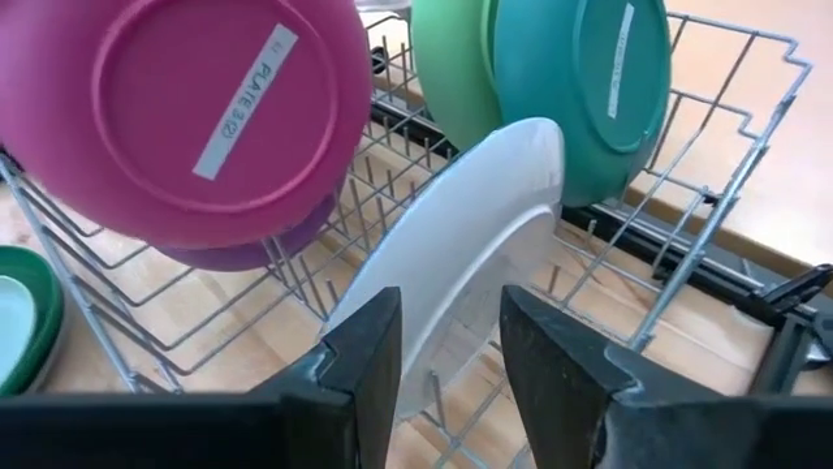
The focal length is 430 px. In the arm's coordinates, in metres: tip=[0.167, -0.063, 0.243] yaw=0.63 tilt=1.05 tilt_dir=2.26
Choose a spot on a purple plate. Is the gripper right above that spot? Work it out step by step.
Purple plate: at (234, 259)
Going straight down, the gripper lands: below the picture
Offset right in the picture ≈ -0.171 m
Offset up in the picture ≈ 0.139 m
Picture right, in the arm's axes = (cos(yaw), sin(yaw)) = (cos(0.63), sin(0.63)) = (0.808, 0.589)
Picture up, in the arm's axes = (-sin(yaw), cos(yaw)) = (-0.589, 0.808)
Move = offset right × picture right + offset up × picture up = -0.171 × (0.808, 0.589) + 0.139 × (-0.589, 0.808) = (-0.220, 0.012) m
Target = tip + move = (0.167, -0.063) + (-0.220, 0.012) = (-0.053, -0.051) m
Distance to move = √((-0.220)² + 0.012²) = 0.220 m
Lined up (within 0.02 m)? 0.220 ≥ 0.02, so no
